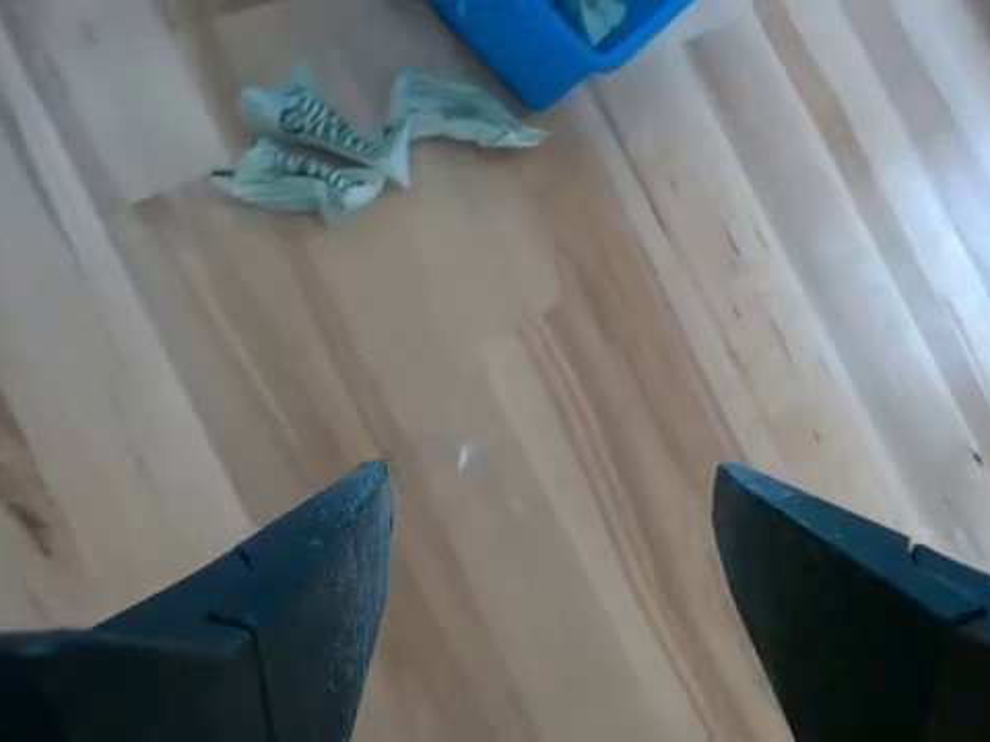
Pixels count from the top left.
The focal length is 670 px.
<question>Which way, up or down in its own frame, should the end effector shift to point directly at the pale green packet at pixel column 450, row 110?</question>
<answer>up</answer>
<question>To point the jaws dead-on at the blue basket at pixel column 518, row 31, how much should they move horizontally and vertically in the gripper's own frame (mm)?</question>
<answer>left: 5, up: 84</answer>
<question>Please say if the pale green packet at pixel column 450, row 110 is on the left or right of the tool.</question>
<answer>left</answer>
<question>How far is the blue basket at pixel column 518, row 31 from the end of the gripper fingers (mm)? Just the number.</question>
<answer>172</answer>
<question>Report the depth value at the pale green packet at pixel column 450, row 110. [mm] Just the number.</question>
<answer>231</answer>
